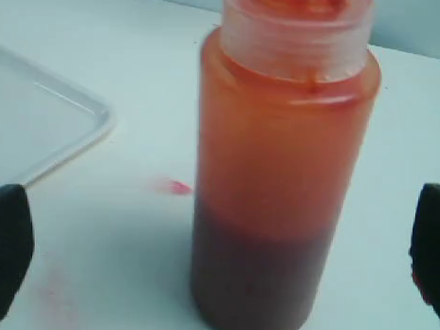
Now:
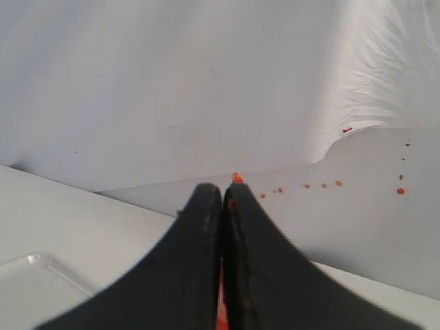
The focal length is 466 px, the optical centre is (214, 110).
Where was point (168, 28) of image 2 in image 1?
out of view
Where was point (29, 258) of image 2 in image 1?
out of view
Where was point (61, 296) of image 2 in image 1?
[8, 91]
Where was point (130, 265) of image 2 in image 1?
[102, 53]
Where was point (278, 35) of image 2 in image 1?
out of view
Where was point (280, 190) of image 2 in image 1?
out of view
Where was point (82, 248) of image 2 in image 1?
[36, 36]
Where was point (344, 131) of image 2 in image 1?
out of view
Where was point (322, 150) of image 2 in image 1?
out of view
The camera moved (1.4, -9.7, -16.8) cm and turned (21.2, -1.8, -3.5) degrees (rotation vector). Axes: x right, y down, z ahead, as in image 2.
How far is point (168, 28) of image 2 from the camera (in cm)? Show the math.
Same point in image 1: out of view, so can't triangulate
Estimated depth ≈ 68.2 cm
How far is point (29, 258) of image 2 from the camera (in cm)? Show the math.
Same point in image 1: out of view, so can't triangulate
Estimated depth ≈ 60.4 cm
